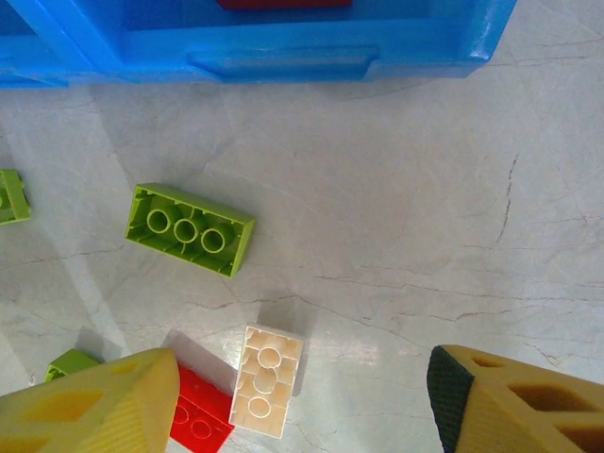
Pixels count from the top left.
The gripper must shift which way to line up with the red lego at (x=202, y=428), left or right? Reply in plain English. That's left.
Along the direction of approach, how far does the red lego at (x=202, y=428) lie ahead of the tips? Reply in plain English. About 7.6 cm.
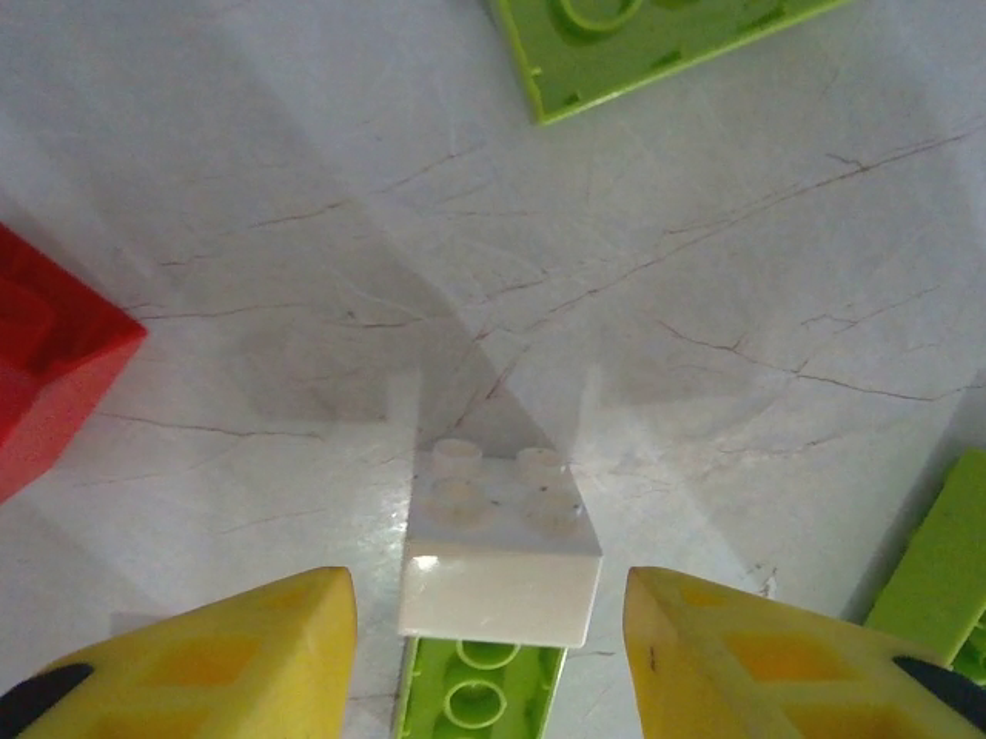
The gripper must shift which way to line up with the green brick at (x=932, y=601), left or right? Reply in plain English. That's right.
Along the direction of approach, how far does the green brick at (x=932, y=601) lie ahead of the tips? Reply in plain English. About 2.0 cm.
